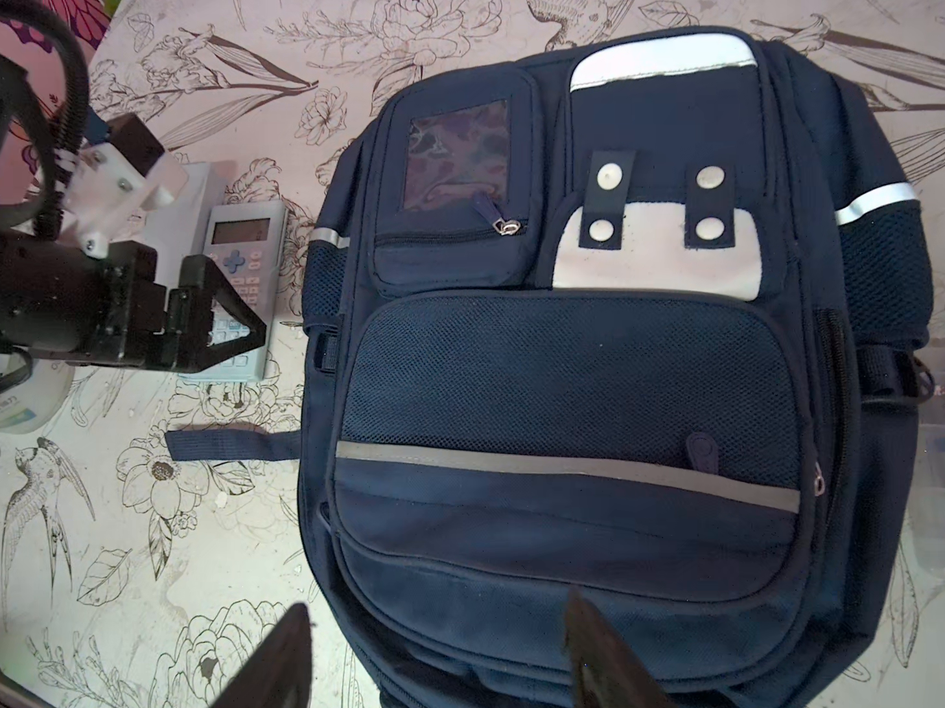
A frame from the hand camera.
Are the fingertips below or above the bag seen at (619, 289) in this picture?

Below

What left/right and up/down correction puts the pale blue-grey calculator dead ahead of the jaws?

Left by 0.17 metres; up by 0.01 metres

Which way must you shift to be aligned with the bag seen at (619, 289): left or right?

Right

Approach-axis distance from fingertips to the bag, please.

0.19 metres

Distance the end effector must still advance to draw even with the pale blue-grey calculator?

0.35 metres

